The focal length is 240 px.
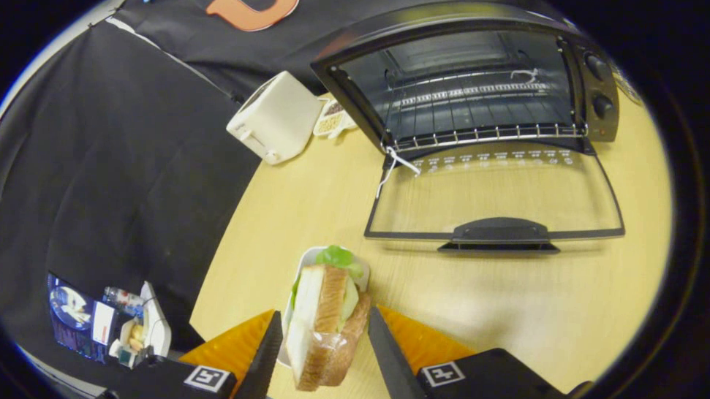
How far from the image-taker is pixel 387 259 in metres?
0.262

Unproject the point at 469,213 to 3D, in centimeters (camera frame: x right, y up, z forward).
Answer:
(12.9, -1.5, 24.3)

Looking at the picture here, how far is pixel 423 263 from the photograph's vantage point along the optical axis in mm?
239

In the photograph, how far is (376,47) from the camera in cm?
17.4

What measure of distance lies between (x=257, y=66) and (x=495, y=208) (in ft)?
2.846

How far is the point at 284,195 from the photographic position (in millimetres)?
457

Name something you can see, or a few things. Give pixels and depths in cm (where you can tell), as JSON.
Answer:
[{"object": "small dish", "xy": [332, 118], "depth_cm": 50.1}, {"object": "white toaster", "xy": [276, 117], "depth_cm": 41.9}, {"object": "toaster oven", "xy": [472, 76]}, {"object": "sandwich", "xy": [326, 317]}]

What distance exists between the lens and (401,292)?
22.8cm

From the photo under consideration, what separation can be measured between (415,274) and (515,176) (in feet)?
0.591

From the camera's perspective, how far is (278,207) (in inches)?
17.41

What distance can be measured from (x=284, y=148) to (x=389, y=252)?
337 mm

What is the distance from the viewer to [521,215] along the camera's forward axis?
205 millimetres

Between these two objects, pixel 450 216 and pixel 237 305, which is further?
pixel 237 305

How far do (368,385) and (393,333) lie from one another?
0.153 m

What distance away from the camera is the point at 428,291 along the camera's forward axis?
0.215 meters

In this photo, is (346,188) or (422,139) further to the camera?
(346,188)

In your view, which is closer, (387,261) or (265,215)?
(387,261)

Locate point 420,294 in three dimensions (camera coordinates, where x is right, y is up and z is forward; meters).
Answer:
(0.070, -0.110, 0.217)
